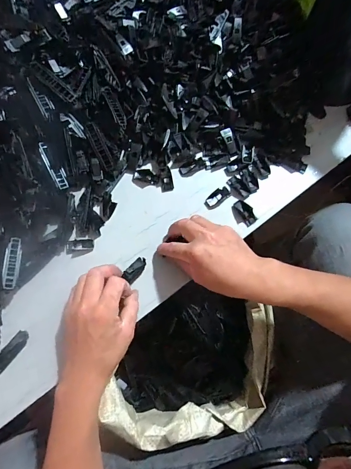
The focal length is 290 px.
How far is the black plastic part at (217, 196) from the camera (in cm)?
46.9
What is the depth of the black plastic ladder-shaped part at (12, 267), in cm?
42.0
